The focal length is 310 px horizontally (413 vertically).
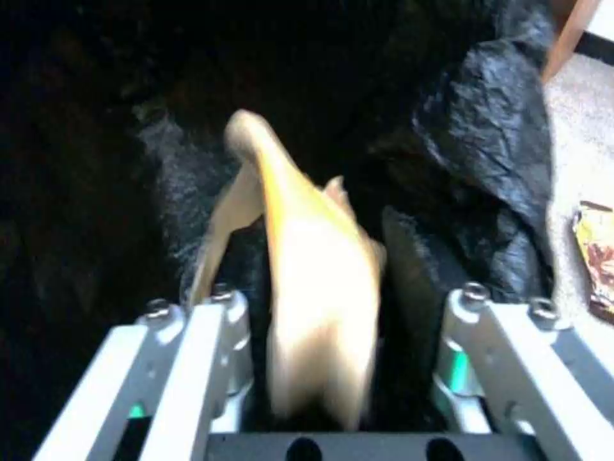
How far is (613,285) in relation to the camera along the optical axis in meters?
0.456

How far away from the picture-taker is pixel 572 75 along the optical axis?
35.61 inches

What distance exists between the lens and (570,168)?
2.112 feet

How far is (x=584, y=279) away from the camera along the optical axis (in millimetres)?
481

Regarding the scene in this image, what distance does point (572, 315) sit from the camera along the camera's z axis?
44.1 cm

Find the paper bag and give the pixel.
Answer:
(314, 289)

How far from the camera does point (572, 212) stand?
567mm

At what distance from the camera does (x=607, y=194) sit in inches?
23.74

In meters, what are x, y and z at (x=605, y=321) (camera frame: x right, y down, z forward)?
(0.424, 0.096, 0.441)

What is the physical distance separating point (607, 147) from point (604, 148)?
11 mm

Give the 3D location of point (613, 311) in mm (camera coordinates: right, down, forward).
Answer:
(428, 84, 435)

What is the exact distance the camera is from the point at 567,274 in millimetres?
483
